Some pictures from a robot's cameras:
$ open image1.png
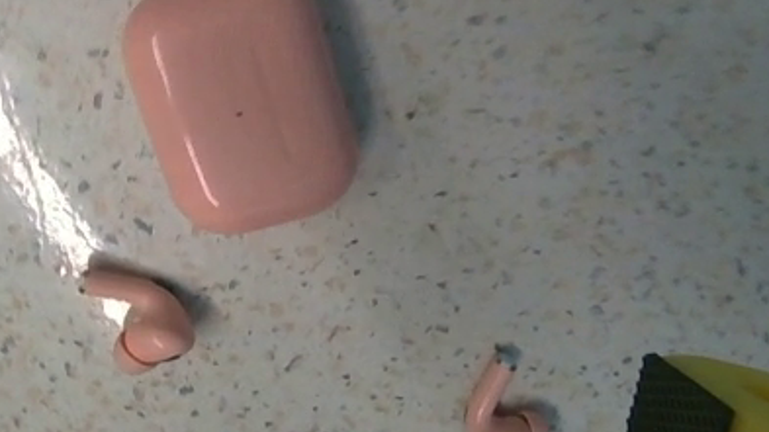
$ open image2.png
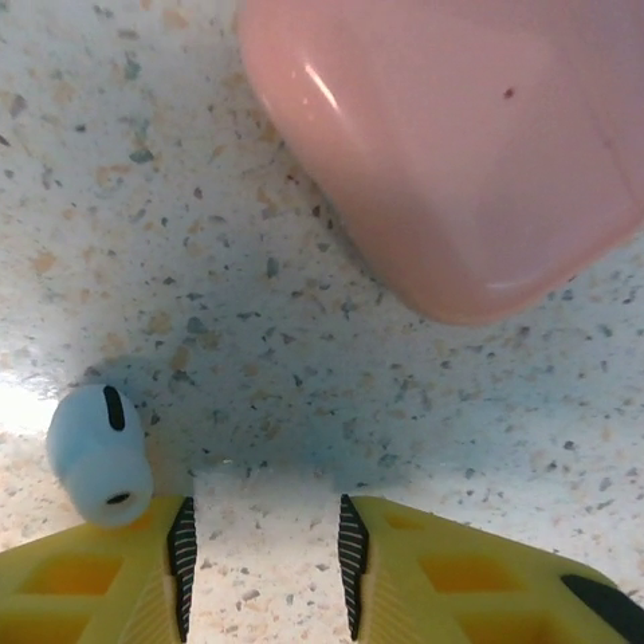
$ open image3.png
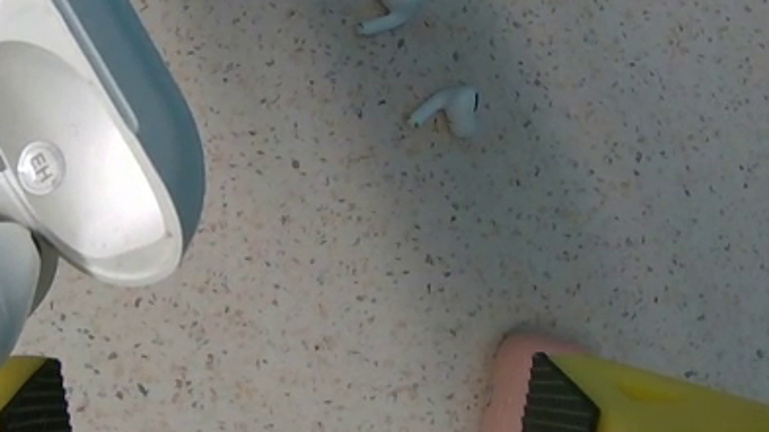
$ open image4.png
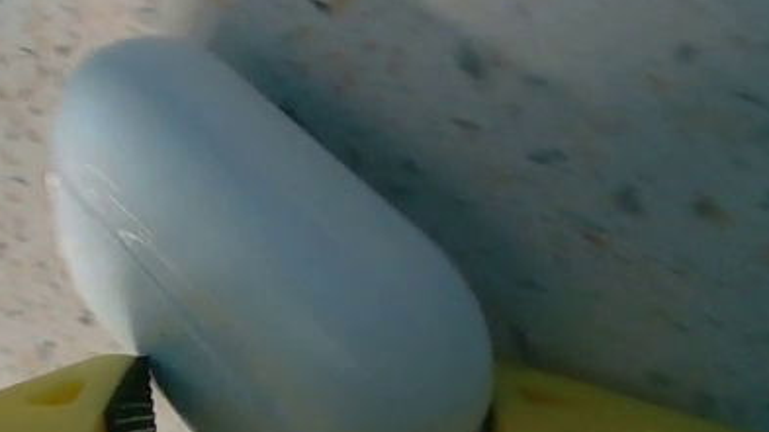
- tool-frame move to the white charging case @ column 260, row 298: 0 centimetres left, then 2 centimetres up, then 1 centimetre back
